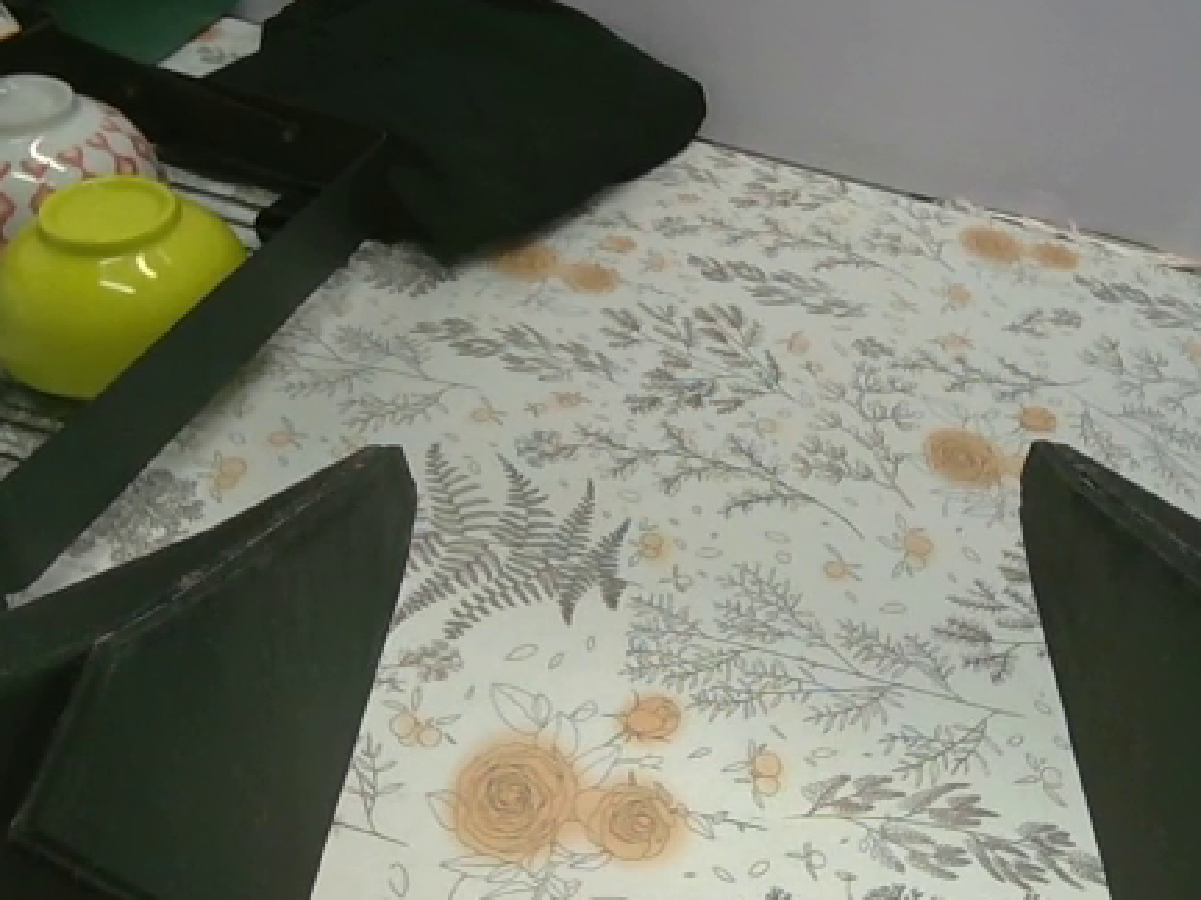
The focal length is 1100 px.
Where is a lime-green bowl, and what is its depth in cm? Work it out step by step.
Pixel: (120, 259)
Edges: (3, 363), (179, 197)
Span in pixels = √((179 - 3)² + (363 - 197)²) = 242 px
Physical span ≈ 9.4 cm
Depth = focal length · physical span / span in pixels = 1100 · 9.4 / 242 = 42.7 cm
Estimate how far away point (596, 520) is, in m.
0.467
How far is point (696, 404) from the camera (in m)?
0.532
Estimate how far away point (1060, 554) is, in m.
0.132
